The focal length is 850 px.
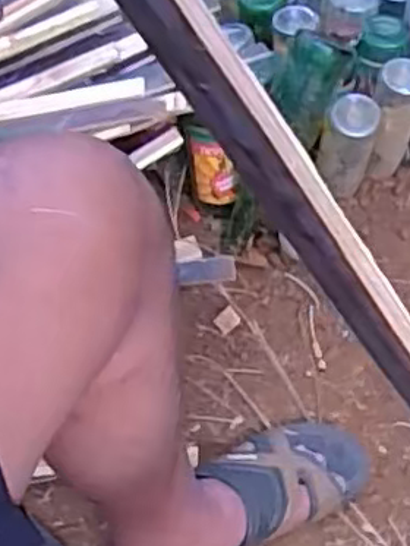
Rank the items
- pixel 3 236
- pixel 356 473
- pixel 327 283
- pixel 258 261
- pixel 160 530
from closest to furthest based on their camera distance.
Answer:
pixel 327 283, pixel 3 236, pixel 160 530, pixel 356 473, pixel 258 261

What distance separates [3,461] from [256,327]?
52.2 centimetres

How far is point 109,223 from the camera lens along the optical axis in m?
0.511

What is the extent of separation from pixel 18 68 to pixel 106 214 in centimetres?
47.9

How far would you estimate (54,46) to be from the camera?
93.7 centimetres

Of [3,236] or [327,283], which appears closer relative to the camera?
[327,283]

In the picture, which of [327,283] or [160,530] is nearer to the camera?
[327,283]

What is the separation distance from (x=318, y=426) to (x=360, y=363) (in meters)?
0.095

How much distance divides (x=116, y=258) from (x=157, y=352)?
3.74 inches

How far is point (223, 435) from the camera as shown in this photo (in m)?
0.926

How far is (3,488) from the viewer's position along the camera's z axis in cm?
49.9

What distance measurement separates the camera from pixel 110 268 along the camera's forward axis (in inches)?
20.25

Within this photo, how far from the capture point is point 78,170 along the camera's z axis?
50.8 cm

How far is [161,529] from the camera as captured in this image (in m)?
0.724

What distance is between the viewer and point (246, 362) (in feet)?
3.157

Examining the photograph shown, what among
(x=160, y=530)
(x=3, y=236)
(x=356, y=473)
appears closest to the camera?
(x=3, y=236)

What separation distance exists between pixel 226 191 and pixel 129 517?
1.455 feet

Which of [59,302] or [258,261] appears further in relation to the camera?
[258,261]

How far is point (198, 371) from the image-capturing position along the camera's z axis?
96.0cm

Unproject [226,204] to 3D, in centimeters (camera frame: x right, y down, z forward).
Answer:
(2.6, -8.4, 104.1)

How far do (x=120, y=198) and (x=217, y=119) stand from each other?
10.04 inches

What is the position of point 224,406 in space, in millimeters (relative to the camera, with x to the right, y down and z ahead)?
(22, 147, 934)

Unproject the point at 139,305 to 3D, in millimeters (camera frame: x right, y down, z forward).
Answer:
(-42, 21, 549)
